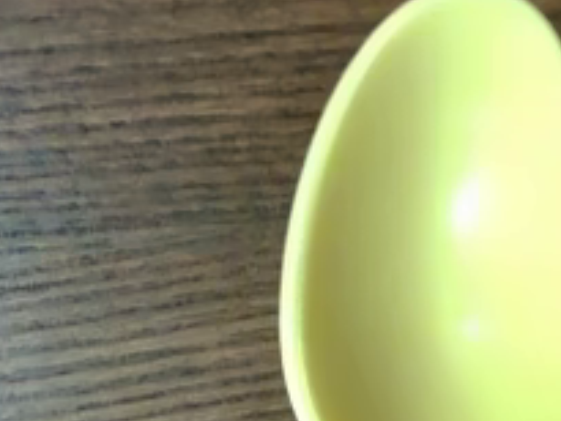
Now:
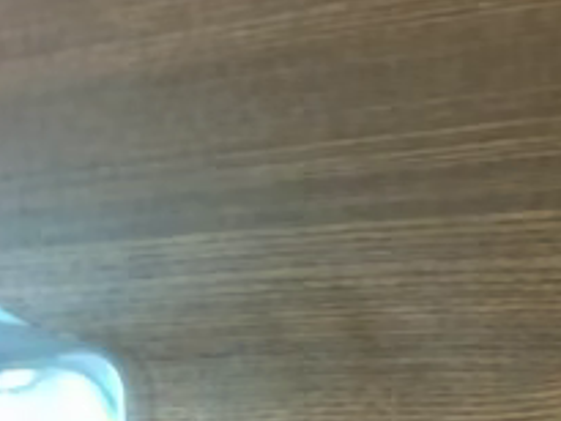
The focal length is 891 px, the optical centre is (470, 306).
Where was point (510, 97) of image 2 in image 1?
out of view
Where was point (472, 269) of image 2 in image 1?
out of view
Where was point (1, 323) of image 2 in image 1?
out of view
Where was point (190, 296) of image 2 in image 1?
out of view
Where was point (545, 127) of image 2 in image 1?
out of view
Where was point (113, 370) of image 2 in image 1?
out of view
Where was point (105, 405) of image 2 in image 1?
out of view
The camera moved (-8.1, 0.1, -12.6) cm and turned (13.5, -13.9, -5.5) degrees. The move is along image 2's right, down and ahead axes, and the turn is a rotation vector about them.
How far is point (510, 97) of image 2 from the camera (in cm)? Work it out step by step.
Match in image 1: out of view, so can't triangulate
Depth by eye: about 25.1 cm
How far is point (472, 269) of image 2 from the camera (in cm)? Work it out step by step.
Match in image 1: out of view, so can't triangulate
Depth by eye: about 24.6 cm
